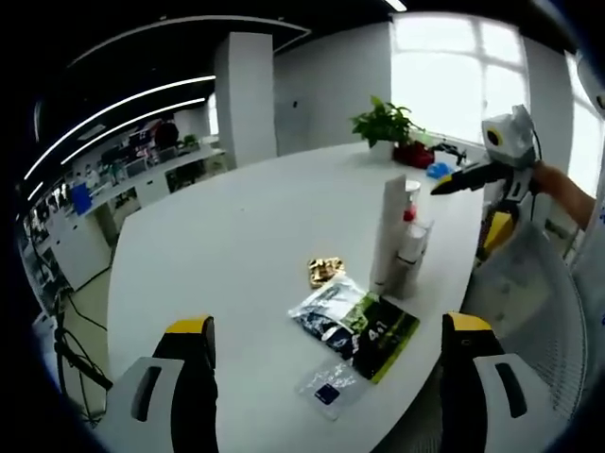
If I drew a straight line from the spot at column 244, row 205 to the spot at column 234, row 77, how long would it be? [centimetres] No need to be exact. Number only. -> 240
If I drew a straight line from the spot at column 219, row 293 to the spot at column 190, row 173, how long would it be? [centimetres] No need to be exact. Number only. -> 305
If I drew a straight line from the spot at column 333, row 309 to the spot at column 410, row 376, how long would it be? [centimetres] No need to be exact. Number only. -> 15
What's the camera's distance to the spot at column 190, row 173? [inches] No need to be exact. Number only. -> 99
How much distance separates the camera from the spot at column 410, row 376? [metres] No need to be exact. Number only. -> 0.18
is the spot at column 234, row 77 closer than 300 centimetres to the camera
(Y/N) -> Y.
